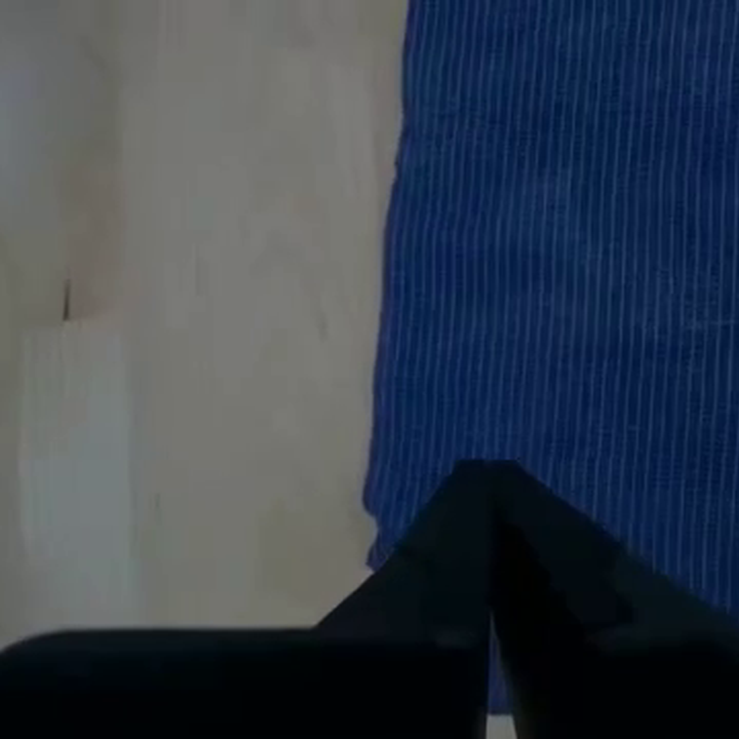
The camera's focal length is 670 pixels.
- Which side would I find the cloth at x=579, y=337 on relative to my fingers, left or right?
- Right.
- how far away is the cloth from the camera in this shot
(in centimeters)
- 17.0cm.
